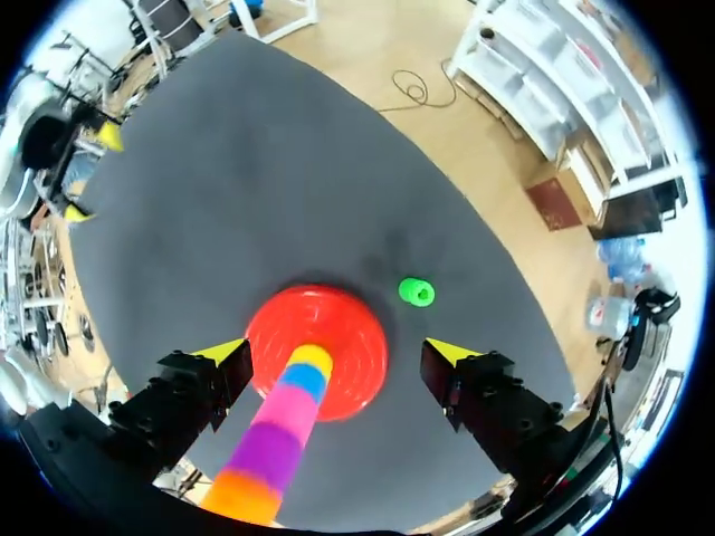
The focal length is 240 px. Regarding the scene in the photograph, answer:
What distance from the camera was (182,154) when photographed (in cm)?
28.0

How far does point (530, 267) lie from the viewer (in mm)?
1007

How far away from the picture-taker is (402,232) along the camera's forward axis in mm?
265

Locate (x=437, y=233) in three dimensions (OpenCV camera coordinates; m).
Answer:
(0.109, -0.032, 0.264)

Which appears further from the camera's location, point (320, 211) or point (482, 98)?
point (482, 98)

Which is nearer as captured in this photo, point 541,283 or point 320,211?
point 320,211

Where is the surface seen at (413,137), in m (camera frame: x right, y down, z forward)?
(0.343, -0.612, 1.024)

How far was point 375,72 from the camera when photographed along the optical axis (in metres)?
1.032

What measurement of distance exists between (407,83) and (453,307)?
1.331 metres

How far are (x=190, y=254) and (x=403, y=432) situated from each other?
387mm

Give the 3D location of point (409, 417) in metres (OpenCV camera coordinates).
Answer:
(0.087, 0.211, 0.260)

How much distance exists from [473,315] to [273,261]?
0.254 metres

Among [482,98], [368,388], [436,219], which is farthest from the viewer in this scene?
[482,98]

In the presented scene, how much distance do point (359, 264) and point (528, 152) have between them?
58.32 inches

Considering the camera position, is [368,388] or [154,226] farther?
[154,226]

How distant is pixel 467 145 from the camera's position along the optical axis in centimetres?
101.5

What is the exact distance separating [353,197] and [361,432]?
1.020 feet

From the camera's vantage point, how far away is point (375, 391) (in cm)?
24.3

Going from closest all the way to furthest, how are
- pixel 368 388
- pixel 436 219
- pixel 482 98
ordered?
pixel 368 388
pixel 436 219
pixel 482 98

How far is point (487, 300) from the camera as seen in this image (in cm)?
25.9

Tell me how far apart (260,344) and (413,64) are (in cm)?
160.7

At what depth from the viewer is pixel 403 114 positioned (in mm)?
1026

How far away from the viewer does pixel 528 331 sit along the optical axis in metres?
0.254
